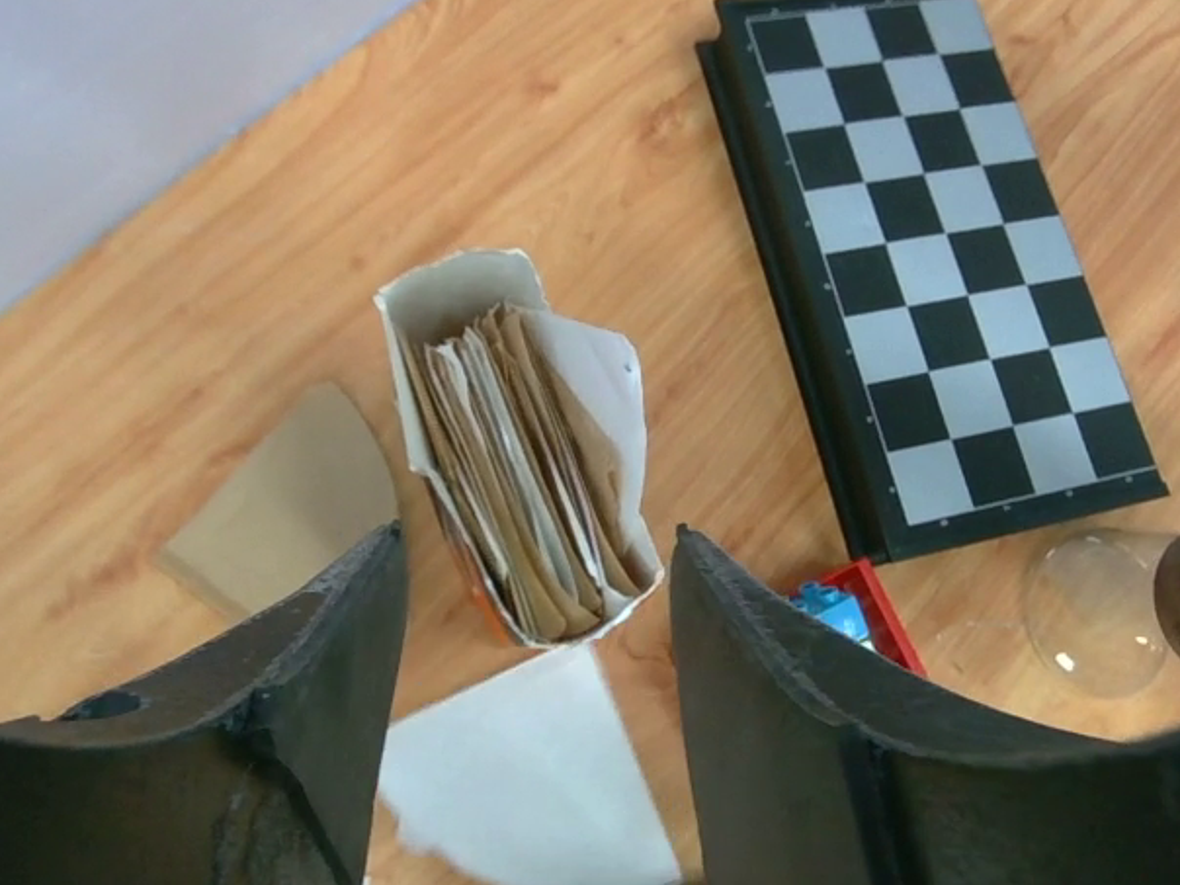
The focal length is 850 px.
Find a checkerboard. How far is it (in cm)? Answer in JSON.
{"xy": [971, 411], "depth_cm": 42.1}
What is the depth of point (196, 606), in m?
0.39
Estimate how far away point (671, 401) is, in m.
0.44
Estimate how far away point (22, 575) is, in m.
0.38
